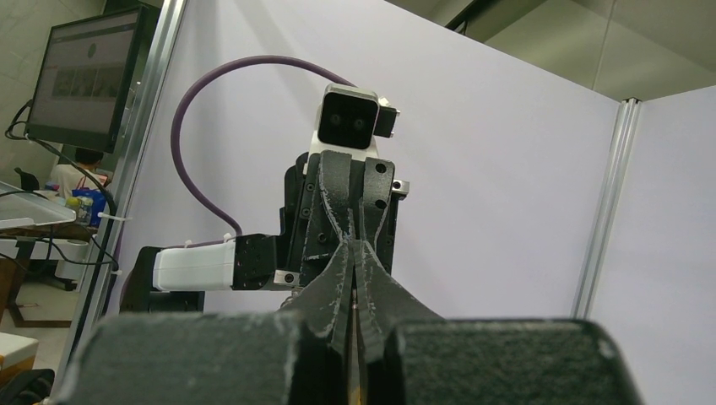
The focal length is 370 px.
Out of the surface at (659, 385) and the surface at (548, 336), which one is the farther away? Tell me briefly. Answer: The surface at (659, 385), I'd say.
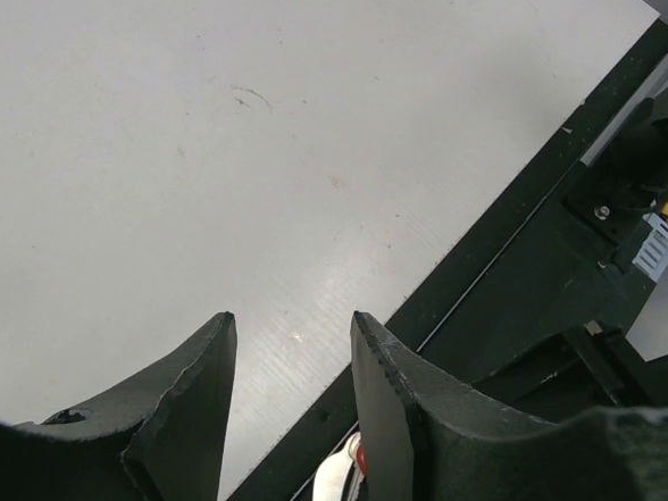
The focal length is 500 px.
Out of the surface at (250, 449) and the surface at (282, 36), which one is the farther away? Tell me briefly. Answer: The surface at (282, 36), I'd say.
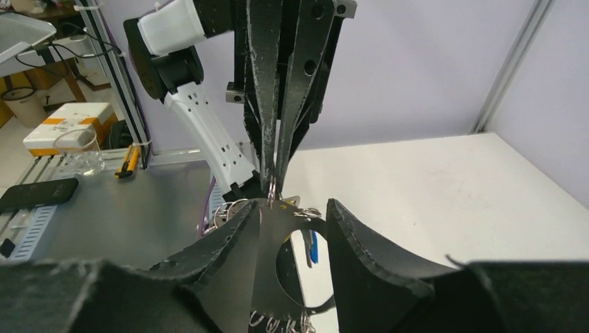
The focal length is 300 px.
Out of the surface at (17, 116) and the surface at (417, 195), which one is the farther away? Tell me briefly. Answer: The surface at (17, 116), I'd say.
